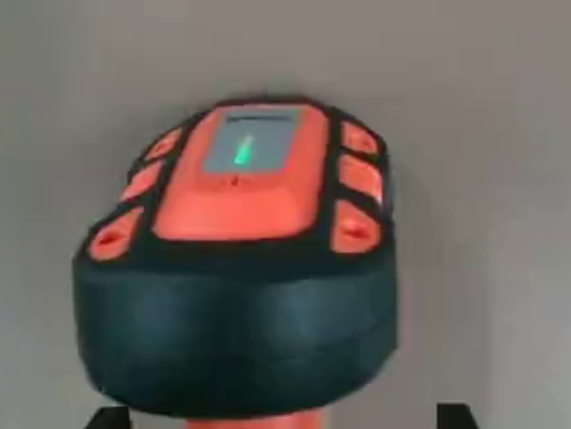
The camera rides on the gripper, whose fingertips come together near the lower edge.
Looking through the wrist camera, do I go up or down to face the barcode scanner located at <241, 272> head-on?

Up

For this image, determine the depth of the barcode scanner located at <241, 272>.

123 millimetres

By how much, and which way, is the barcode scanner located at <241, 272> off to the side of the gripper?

Left by 7 millimetres

